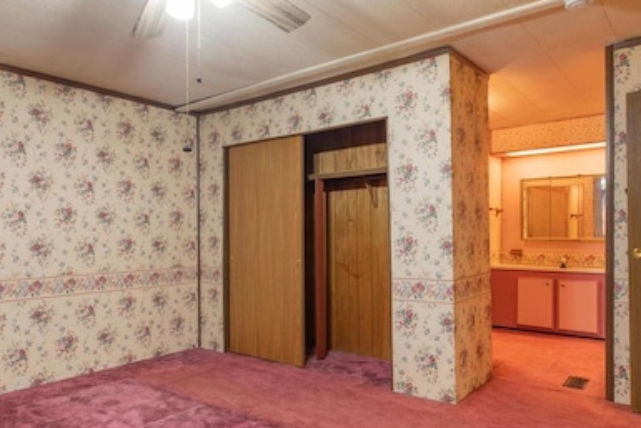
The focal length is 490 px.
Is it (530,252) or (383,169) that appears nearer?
(383,169)

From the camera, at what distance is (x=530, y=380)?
3.86 meters

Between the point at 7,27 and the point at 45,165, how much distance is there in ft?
3.95

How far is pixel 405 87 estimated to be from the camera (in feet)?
12.0

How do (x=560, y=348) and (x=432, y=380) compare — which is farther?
(x=560, y=348)

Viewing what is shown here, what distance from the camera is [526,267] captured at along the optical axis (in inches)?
226

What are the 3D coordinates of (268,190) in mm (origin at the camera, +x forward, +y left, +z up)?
(4591, 494, 215)

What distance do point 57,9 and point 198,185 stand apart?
2526mm

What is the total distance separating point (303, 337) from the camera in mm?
4353

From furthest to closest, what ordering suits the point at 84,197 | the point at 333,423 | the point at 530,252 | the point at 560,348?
the point at 530,252, the point at 560,348, the point at 84,197, the point at 333,423

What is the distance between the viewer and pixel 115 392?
11.6 ft

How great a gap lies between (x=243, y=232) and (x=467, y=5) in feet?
9.47

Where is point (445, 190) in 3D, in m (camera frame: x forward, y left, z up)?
(3.45, -0.87, 0.16)

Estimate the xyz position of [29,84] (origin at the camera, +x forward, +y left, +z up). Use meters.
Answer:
(3.78, 2.29, 1.02)

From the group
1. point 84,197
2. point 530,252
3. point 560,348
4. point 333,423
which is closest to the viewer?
point 333,423

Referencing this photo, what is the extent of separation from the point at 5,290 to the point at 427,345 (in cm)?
316

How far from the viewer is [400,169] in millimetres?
3660

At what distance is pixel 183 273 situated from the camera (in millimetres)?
4895

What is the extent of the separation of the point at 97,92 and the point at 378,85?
244cm

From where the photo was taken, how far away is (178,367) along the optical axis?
14.0 feet

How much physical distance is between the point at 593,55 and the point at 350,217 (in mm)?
2431

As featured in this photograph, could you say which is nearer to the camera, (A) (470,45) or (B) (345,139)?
(A) (470,45)

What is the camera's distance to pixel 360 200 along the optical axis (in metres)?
4.86
